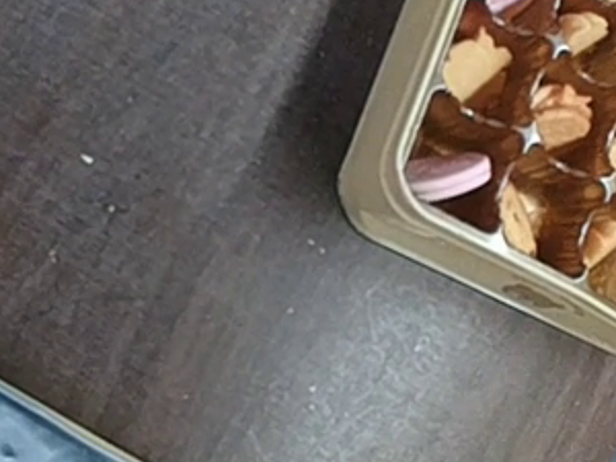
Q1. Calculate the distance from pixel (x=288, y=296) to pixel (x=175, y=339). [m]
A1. 0.048 metres

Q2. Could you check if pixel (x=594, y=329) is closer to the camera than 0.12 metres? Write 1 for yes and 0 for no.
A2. 0

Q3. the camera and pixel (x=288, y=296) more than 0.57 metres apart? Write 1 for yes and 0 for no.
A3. 0

